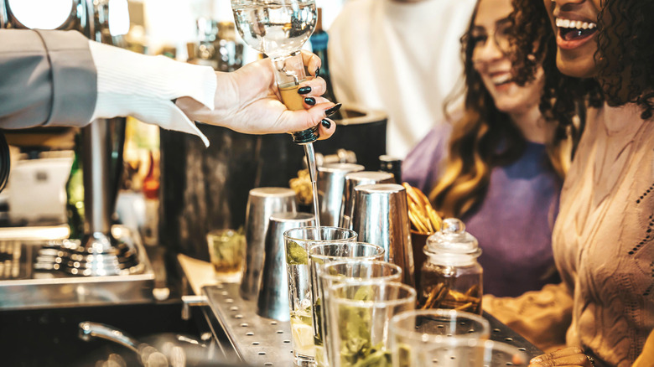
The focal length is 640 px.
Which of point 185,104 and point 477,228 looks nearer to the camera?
point 185,104

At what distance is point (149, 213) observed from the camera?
2.28m

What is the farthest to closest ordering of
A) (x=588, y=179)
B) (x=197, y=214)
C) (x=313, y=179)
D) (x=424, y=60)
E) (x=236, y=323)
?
(x=424, y=60) > (x=197, y=214) > (x=588, y=179) > (x=236, y=323) > (x=313, y=179)

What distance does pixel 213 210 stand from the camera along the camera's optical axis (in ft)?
6.20

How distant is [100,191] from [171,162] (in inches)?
11.0

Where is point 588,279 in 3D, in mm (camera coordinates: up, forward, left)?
(-216, 1444, -587)

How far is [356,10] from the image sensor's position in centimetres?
275

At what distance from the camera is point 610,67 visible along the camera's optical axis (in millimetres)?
1391

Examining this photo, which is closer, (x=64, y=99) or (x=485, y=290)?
(x=64, y=99)

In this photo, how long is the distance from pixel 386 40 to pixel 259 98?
4.80 feet

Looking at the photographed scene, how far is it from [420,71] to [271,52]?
1486 mm

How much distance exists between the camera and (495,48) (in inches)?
79.5

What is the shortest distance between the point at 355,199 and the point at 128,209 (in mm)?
1372

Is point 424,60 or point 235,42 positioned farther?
point 424,60

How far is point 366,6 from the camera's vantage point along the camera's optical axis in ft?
8.91

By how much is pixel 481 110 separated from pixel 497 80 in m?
0.12

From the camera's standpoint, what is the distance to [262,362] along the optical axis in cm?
98

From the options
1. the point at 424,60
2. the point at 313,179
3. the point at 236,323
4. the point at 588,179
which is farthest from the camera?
the point at 424,60

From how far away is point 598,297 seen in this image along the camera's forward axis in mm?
1431

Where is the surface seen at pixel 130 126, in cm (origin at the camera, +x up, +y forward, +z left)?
(24, 278, 85)

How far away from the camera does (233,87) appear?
120 cm

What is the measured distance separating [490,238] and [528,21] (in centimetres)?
68

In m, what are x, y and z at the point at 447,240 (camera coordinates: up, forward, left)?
(-0.10, 1.10, -0.21)
